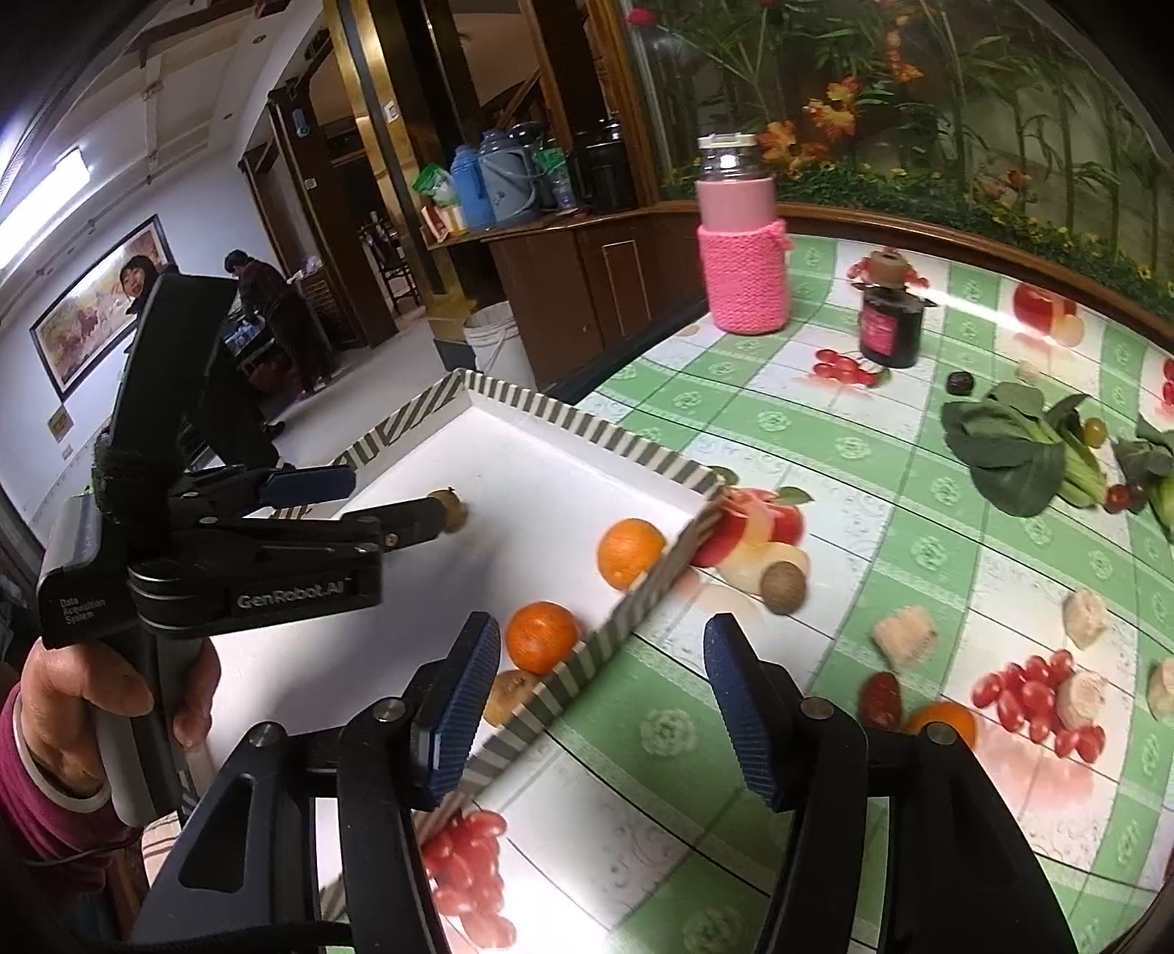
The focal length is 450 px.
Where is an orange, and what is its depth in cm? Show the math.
Position in the image: (629, 548)
Opposite edges: (601, 574), (654, 526)
Apparent size = sqrt((654 - 601)**2 + (574 - 526)**2) = 72 px
True size ~ 3.2 cm
Depth = focal length * true size / apparent size = 450 * 3.2 / 72 = 20.0 cm
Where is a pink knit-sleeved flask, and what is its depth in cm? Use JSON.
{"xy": [743, 240], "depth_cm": 30.9}
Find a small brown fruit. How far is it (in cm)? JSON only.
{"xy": [784, 584], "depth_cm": 18.2}
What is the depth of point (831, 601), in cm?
18.8
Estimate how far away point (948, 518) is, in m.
0.197
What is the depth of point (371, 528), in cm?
14.3
